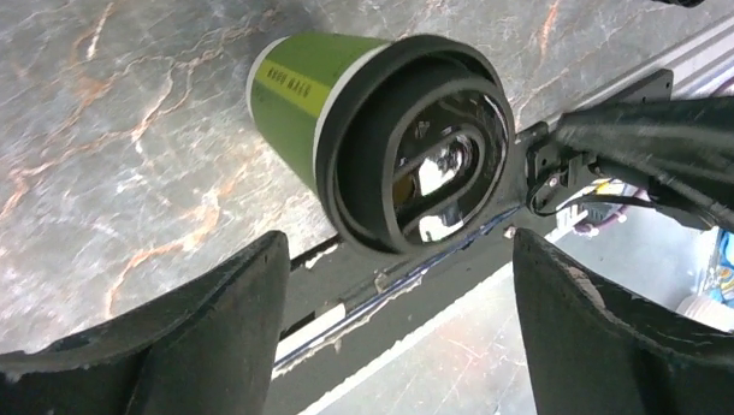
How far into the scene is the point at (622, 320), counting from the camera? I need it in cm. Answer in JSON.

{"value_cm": 8.2}

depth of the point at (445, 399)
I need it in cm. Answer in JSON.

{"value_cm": 48.4}

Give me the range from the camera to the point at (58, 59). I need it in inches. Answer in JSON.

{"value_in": 8.6}

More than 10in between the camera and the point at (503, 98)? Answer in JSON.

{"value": false}

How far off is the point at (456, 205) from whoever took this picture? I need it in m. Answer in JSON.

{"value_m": 0.202}

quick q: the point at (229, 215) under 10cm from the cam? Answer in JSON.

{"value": false}

